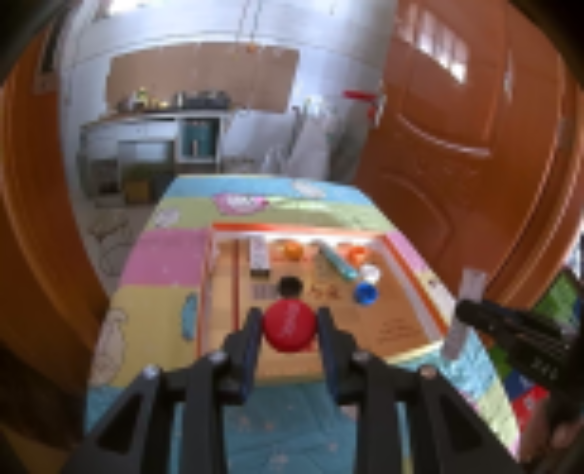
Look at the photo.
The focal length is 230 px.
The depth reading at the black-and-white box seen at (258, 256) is 299 millimeters.
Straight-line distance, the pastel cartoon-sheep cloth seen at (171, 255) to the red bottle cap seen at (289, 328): 249 millimeters.
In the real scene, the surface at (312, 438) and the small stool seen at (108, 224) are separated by 1238 millimeters, point to point.
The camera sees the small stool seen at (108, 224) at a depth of 867 millimeters.
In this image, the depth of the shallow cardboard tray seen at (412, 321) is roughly 274 millimeters.
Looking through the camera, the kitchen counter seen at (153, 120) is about 1122 millimeters away.
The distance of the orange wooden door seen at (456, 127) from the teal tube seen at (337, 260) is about 625 millimeters.
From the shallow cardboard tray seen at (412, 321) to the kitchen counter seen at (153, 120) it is 1736 millimeters.
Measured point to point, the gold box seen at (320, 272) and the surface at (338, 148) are 1478 millimeters apart.
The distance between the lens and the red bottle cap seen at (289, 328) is 111 millimeters.
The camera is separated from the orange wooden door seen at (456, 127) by 469 millimeters.
